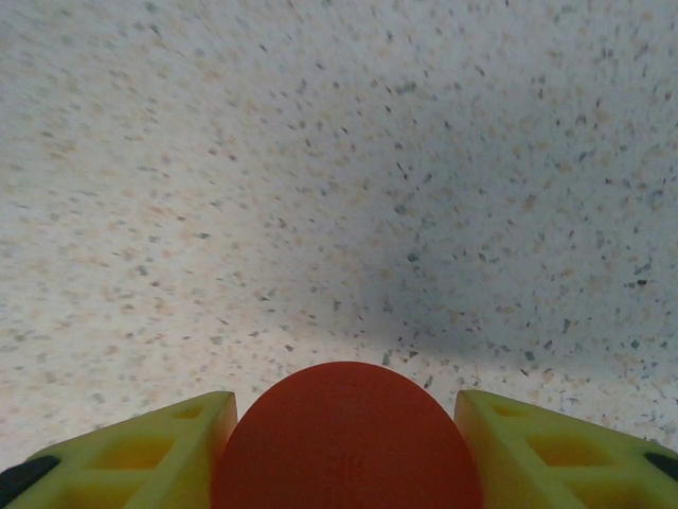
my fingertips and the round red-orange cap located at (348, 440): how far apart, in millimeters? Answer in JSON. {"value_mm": 16}
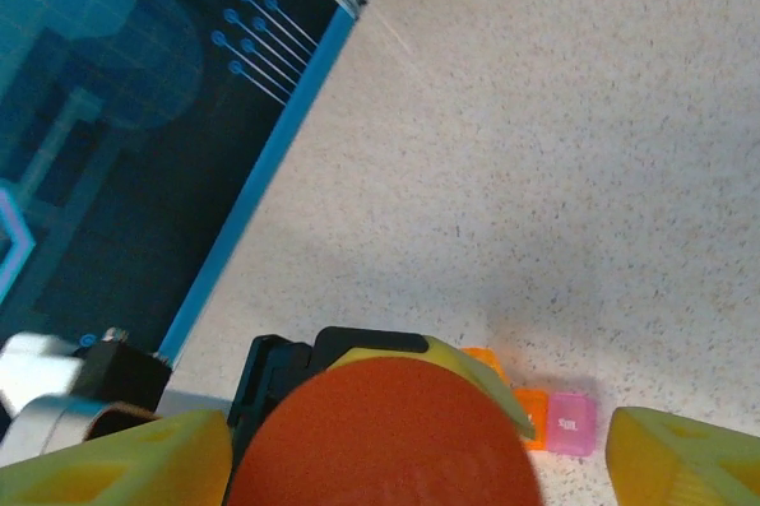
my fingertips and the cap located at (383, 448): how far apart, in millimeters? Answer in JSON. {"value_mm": 20}
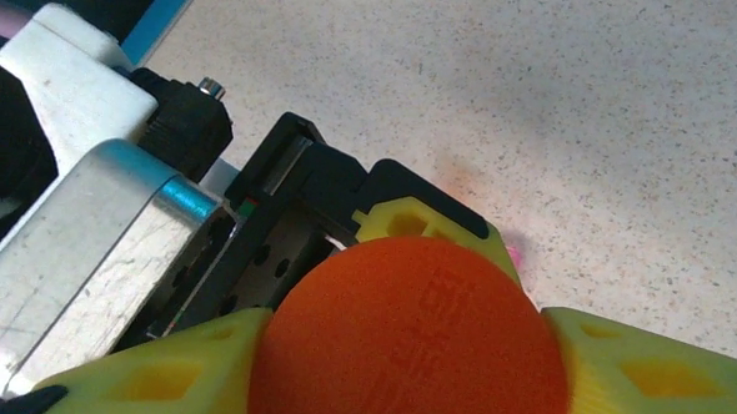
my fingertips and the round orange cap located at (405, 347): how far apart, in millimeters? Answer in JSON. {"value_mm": 20}
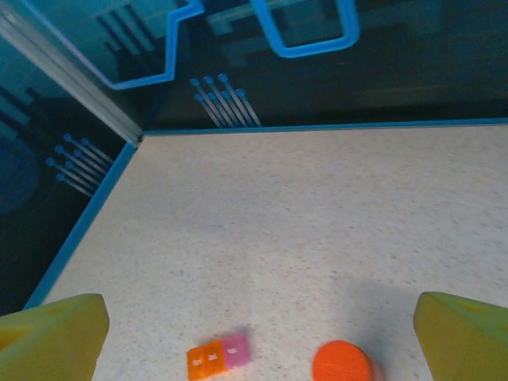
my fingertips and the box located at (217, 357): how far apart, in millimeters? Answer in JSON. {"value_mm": 373}
